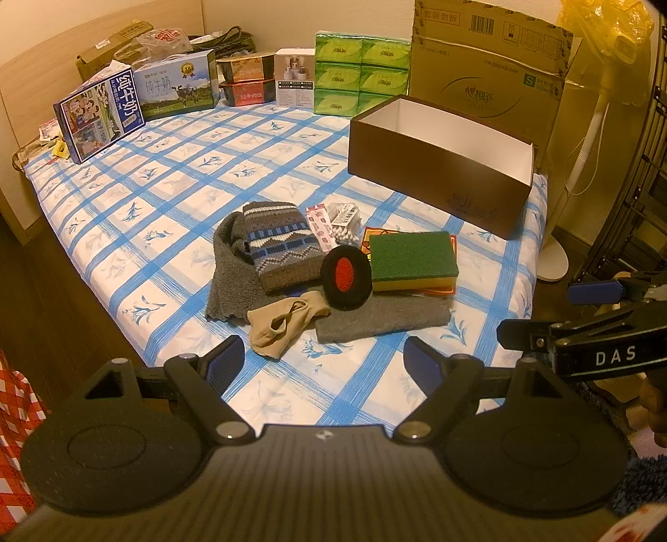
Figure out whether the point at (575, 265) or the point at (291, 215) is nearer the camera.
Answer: point at (291, 215)
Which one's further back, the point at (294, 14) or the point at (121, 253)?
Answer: point at (294, 14)
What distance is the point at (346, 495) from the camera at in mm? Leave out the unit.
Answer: 42
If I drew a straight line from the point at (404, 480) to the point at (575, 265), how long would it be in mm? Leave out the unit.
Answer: 1505
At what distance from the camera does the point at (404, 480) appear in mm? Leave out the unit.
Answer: 45
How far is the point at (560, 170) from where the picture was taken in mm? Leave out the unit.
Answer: 918
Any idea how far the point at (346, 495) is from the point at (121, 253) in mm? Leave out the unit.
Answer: 542
